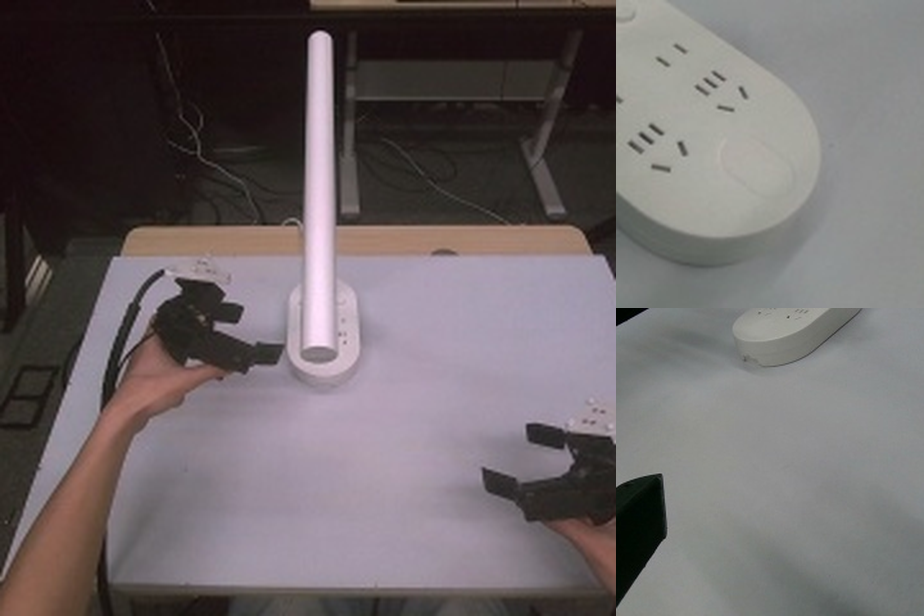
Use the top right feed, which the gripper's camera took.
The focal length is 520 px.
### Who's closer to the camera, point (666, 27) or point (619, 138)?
point (619, 138)

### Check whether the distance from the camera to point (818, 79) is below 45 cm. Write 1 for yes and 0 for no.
1

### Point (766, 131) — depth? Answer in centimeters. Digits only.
23.2

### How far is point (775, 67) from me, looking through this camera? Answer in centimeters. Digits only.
29.8

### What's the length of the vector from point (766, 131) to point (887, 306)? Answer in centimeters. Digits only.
9.6

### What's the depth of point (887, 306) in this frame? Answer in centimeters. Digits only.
23.5

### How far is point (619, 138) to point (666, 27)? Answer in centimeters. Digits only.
7.0

